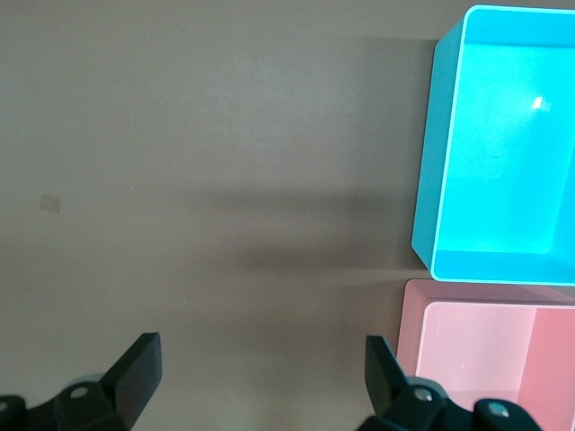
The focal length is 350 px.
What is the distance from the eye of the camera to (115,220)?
52.5 cm

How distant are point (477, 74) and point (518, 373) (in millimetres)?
493

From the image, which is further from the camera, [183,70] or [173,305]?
[173,305]

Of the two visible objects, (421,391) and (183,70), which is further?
(183,70)

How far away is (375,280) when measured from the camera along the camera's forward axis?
0.548 m

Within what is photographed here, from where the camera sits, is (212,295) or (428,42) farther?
(212,295)

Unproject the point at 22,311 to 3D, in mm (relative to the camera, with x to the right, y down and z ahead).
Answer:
(-434, 153, 557)

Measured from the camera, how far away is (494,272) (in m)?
0.468

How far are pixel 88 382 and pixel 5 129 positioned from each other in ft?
1.785

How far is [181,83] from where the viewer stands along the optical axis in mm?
482

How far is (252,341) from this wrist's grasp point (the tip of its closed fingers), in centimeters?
43.6

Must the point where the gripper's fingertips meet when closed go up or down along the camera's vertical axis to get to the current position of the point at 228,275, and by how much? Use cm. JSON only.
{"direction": "down", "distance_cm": 3.2}

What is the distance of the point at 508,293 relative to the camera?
1.625 feet

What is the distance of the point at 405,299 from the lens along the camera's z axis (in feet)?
1.790

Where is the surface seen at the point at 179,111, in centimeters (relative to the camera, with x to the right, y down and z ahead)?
(-15.6, -14.9, 49.0)

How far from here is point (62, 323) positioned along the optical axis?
1.847 ft

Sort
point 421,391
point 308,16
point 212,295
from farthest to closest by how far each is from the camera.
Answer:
point 212,295, point 308,16, point 421,391

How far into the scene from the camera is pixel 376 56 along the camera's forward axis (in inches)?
18.71

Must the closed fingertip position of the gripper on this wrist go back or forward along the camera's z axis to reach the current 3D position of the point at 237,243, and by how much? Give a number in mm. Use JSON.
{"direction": "forward", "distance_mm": 370}

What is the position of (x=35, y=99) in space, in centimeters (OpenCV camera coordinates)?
(-35.8, -16.6, 48.5)

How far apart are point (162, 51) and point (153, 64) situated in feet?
0.069

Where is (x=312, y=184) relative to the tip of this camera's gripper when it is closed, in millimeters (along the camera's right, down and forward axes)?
(44, -108, 351)

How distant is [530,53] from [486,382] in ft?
1.717

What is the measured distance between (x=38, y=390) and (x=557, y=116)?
3.056 feet

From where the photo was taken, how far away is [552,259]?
520mm

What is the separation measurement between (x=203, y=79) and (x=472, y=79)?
1.230 ft

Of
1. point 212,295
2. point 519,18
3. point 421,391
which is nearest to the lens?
point 421,391
